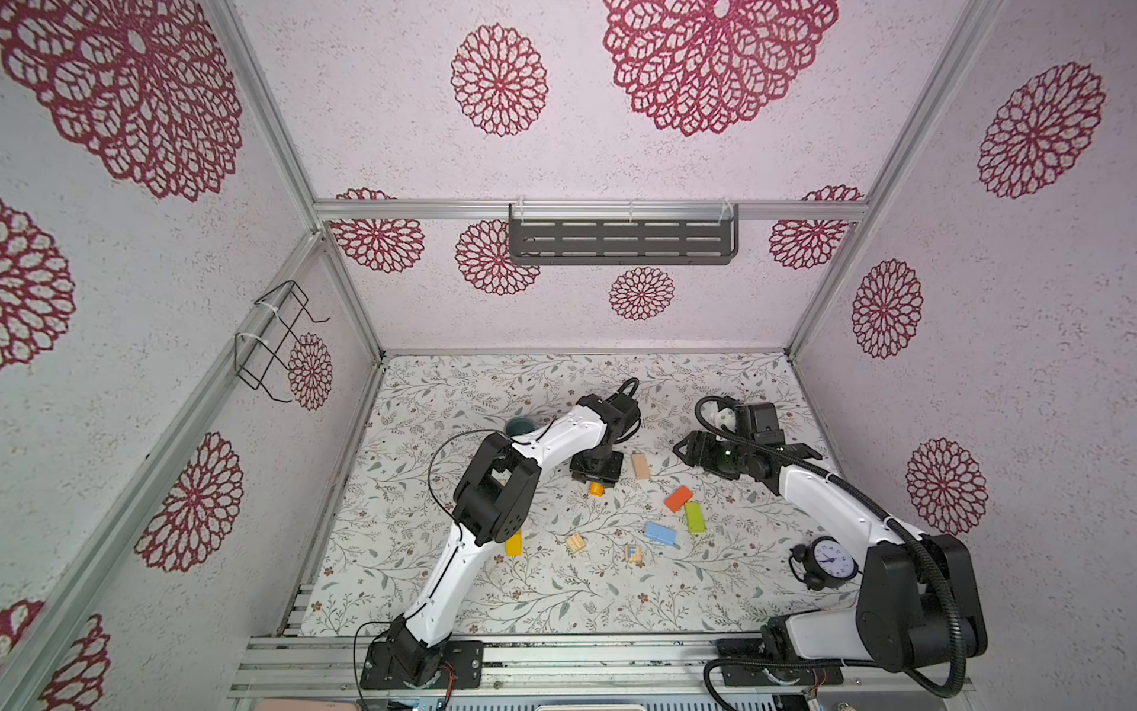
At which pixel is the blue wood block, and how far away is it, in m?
(654, 531), 0.904 m
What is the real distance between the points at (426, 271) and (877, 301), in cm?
103.7
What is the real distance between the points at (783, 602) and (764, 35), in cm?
99.2
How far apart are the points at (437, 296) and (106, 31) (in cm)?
67.4
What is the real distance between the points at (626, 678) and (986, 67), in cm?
116.3
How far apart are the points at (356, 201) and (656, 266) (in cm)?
69.6
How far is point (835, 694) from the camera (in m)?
0.736
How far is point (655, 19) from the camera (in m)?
0.715
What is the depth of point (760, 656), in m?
0.758
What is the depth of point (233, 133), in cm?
74.1
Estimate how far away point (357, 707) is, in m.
0.704
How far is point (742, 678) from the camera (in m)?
0.741
